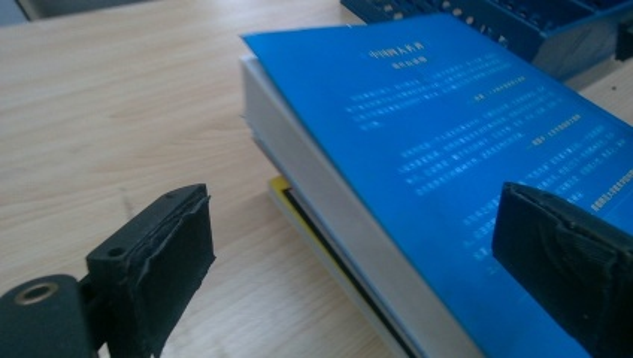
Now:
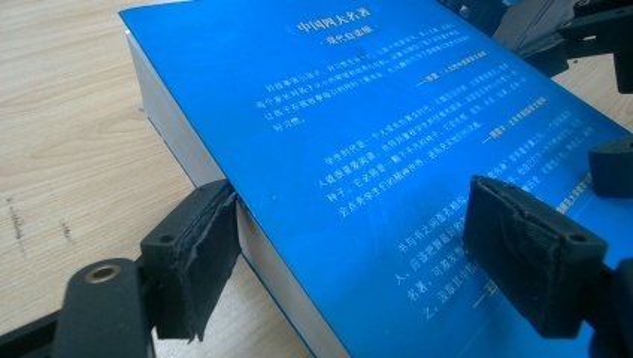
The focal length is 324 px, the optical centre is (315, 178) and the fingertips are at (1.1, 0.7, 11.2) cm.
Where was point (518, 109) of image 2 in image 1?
[556, 124]
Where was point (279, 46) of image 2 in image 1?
[357, 70]
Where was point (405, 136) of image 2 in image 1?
[461, 141]
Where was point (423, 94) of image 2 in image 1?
[473, 110]
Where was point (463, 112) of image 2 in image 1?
[508, 125]
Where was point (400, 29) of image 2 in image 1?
[450, 59]
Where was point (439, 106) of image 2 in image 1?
[487, 119]
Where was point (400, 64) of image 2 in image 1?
[452, 87]
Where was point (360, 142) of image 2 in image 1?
[426, 143]
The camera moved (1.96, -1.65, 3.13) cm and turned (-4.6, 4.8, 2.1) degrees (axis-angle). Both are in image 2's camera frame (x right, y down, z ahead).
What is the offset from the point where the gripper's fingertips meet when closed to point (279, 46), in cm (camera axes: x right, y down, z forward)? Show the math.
In image 1: (357, 70)
Lens distortion: small
Without the rotation = (357, 70) rotated by (4.6, -4.8, -2.1) degrees = (326, 40)
Parallax in x = 326 - 279 = 47 px
Pixels from centre = 326 - 315 = 11 px
Depth = (focal length * move right - pixels from centre * move ahead) / parallax = (324 * 1.96 - 11 * 3.13) / 47 = (635.04 - 34.43) / 47 = 600.61 / 47 = 12.8 cm
Right of the camera = (x - centre x) * depth / focal length = (279 - 315) * 12.8 / 324 = -1.4 cm
Down from the camera = (y - centre y) * depth / focal length = (46 - 178) * 12.8 / 324 = -5.2 cm
Offset = (right, down, depth) - fingertips = (-1.4, -5.2, 12.8) - (1.1, 0.7, 11.2) = (-2.5, -5.9, 1.6) cm
Would closing now pinch that exact spot? no
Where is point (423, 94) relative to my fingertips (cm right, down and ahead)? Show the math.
In image 1: (473, 110)
Lens distortion: small, but the parallax is too slight for a reliable depth
Depth ~ 13.0 cm
Right of the camera = (x - centre x) * depth / focal length = (423 - 315) * 13.0 / 324 = 4.3 cm
Down from the camera = (y - centre y) * depth / focal length = (94 - 178) * 13.0 / 324 = -3.4 cm
Offset = (right, down, depth) - fingertips = (4.3, -3.4, 13.0) - (1.1, 0.7, 11.2) = (3.2, -4.1, 1.8) cm
Would closing now pinch that exact spot? no
